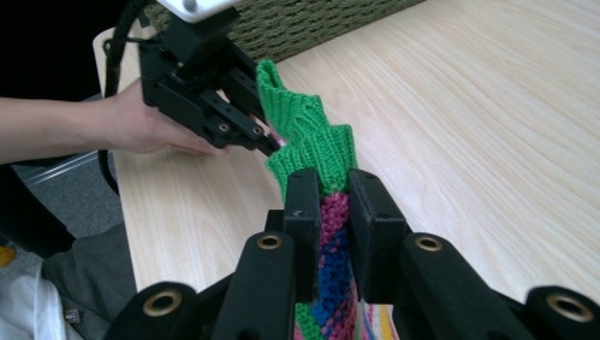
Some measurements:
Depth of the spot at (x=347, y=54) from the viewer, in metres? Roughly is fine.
~0.37 m
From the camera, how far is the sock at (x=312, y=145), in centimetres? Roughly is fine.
~10 cm
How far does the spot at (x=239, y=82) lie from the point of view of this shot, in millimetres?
~225 mm
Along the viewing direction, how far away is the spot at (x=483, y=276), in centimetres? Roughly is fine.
~22 cm
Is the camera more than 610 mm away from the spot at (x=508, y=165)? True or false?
false
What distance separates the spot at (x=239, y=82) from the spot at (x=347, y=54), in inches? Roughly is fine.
~7 in
